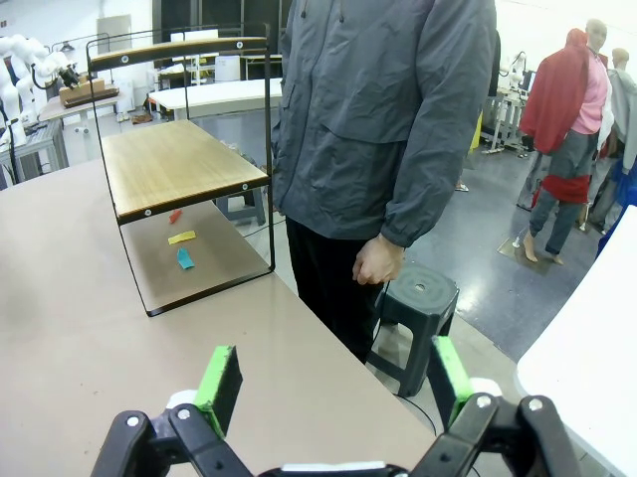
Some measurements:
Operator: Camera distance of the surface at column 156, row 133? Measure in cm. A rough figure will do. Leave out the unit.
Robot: 64
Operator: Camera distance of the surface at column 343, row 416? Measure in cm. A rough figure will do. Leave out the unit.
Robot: 36
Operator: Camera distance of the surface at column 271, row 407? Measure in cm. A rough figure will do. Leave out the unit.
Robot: 36
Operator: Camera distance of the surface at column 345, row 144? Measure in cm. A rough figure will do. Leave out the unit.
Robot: 59
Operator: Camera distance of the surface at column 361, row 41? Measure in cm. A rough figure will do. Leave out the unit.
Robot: 51
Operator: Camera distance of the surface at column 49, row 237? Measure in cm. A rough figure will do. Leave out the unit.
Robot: 61
